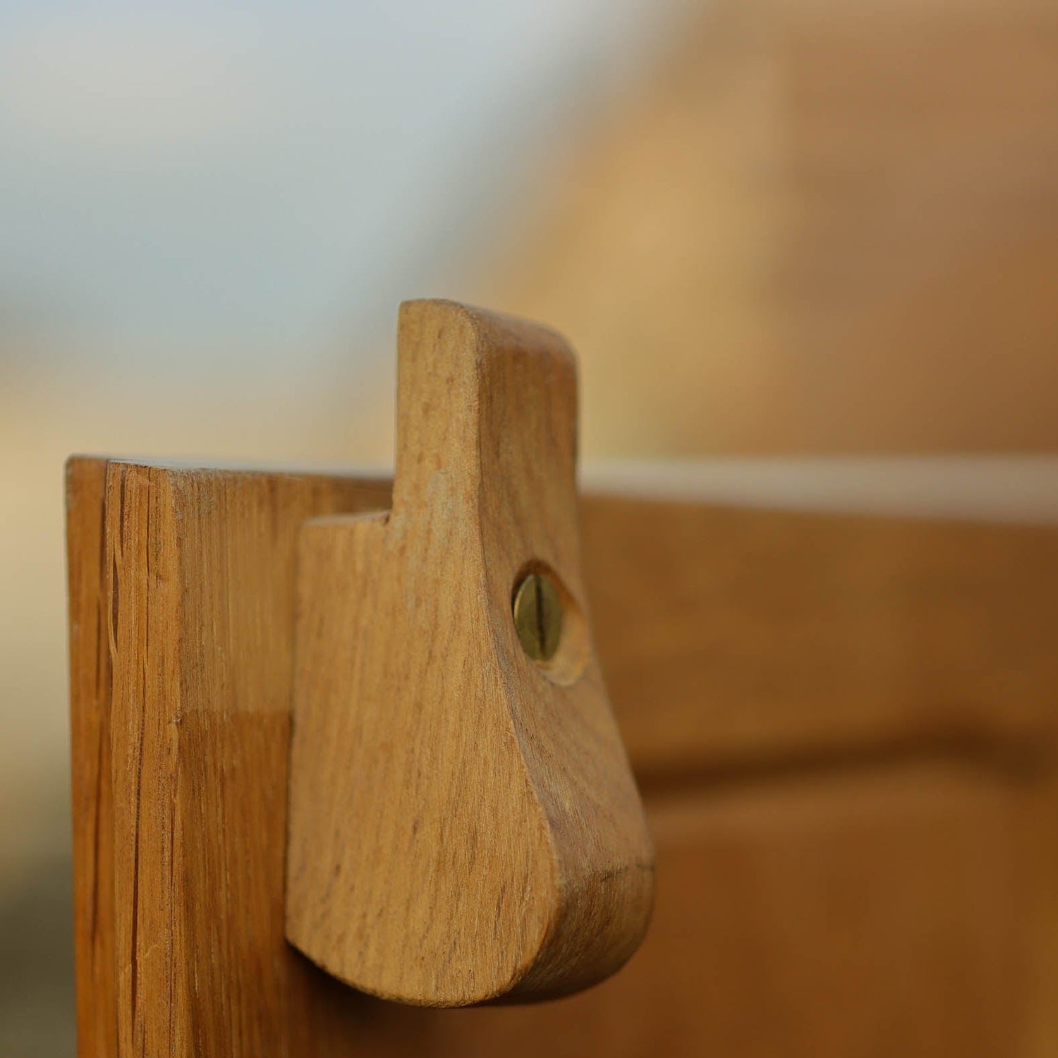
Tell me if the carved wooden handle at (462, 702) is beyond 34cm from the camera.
No.
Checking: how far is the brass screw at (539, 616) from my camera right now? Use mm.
About 193mm.
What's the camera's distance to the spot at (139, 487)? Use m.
About 0.178m.
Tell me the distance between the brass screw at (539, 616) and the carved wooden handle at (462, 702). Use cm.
About 1.8cm.
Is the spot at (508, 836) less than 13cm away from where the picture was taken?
No.
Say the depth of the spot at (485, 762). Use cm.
About 17.8cm.
